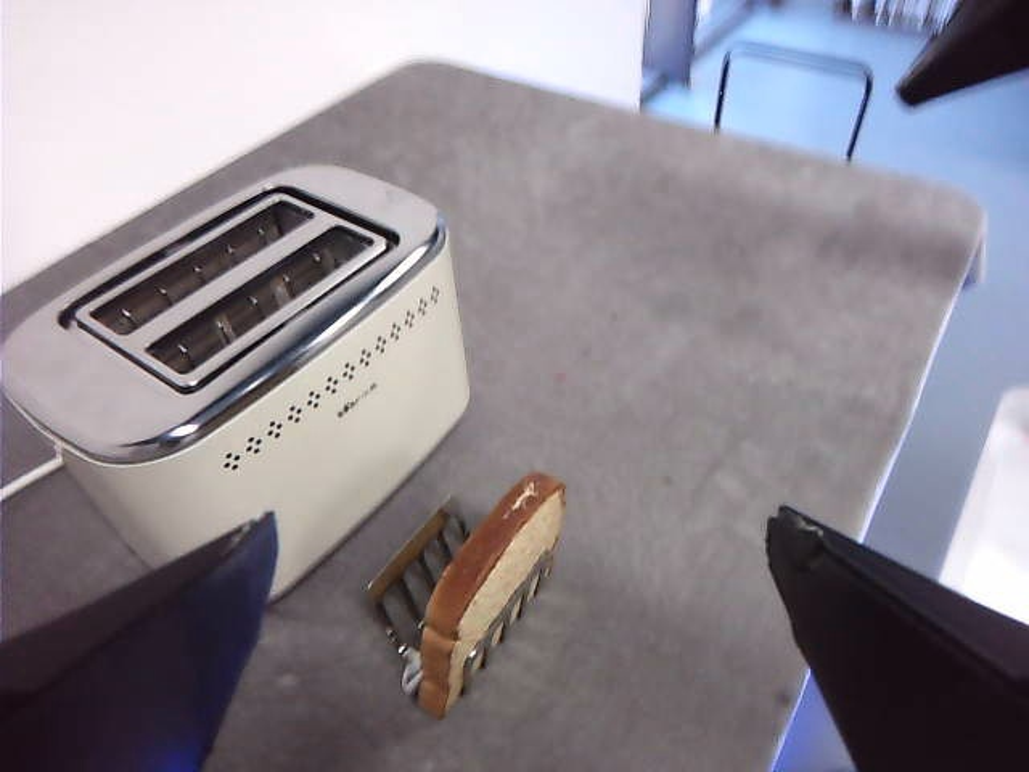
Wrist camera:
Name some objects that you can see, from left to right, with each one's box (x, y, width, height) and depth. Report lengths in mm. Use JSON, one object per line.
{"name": "cream toaster", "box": [5, 166, 464, 429], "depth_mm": 382}
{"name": "metal toast rack", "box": [367, 499, 186, 197], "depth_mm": 479}

